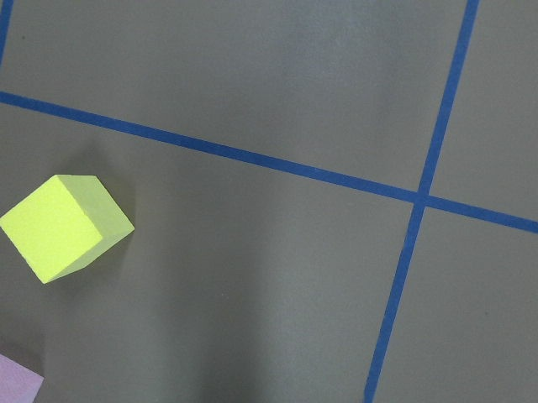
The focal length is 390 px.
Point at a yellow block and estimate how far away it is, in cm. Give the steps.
Pixel: (70, 222)
Endpoints: (23, 256), (107, 192)
Span in the image = √((107 - 23)² + (256 - 192)²) = 106 px
Physical span ≈ 8.1 cm
Depth = focal length · physical span / span in the image = 390 · 8.1 / 106 = 29.8 cm
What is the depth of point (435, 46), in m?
0.335
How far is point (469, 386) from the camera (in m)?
0.348
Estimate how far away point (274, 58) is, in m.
0.341
